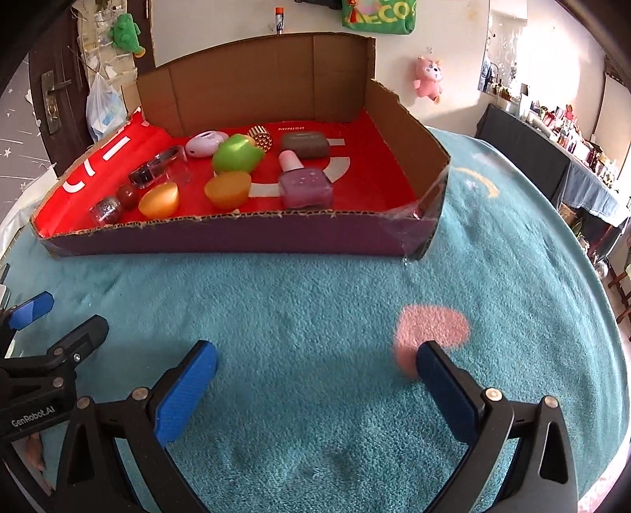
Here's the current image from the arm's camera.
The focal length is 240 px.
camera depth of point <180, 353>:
107 millimetres.
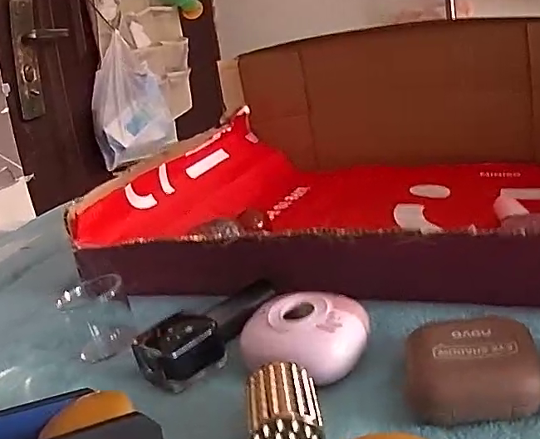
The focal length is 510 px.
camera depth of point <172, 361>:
206 millimetres.
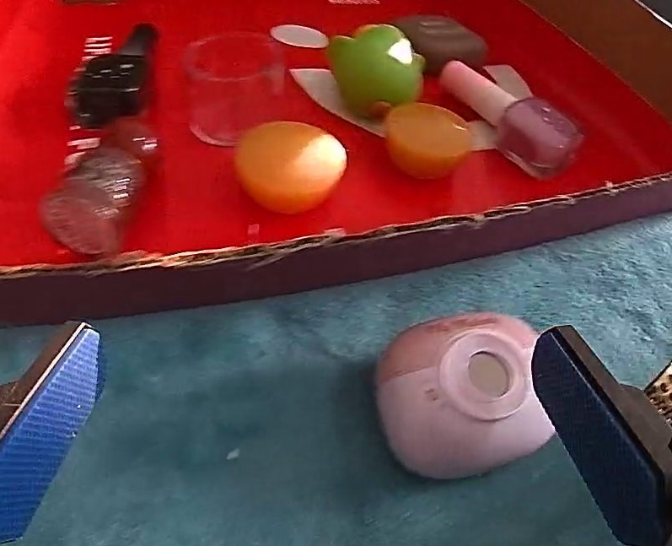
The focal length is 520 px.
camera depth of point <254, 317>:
161 millimetres.
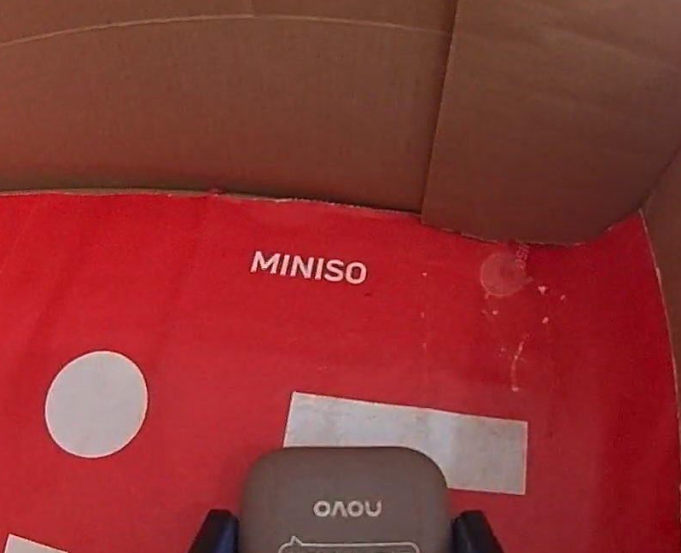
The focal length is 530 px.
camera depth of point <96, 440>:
127 millimetres.
